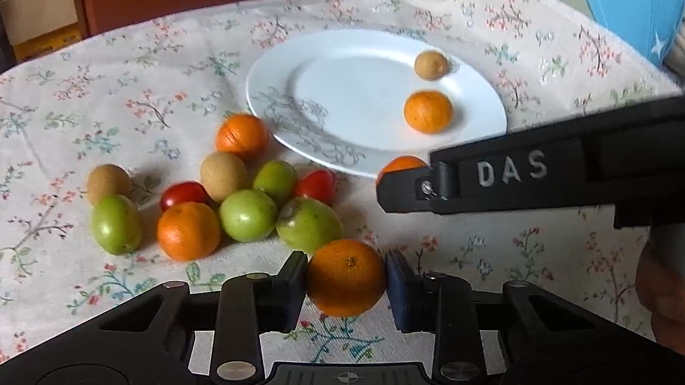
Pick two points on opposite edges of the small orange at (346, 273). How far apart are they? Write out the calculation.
Actual size ≈ 2.9 cm
Opposite edges: (346, 239), (346, 316)
Size in pixels = 316 - 239 = 77 px
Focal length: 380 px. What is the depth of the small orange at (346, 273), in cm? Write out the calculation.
Depth = focal length × actual size / size in pixels = 380 × 2.9 / 77 = 14.3 cm
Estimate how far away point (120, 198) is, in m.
0.178
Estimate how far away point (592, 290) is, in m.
0.191
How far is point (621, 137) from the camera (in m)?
0.067
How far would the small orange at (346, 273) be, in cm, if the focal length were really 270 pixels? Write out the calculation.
Depth = focal length × actual size / size in pixels = 270 × 2.9 / 77 = 10.2 cm
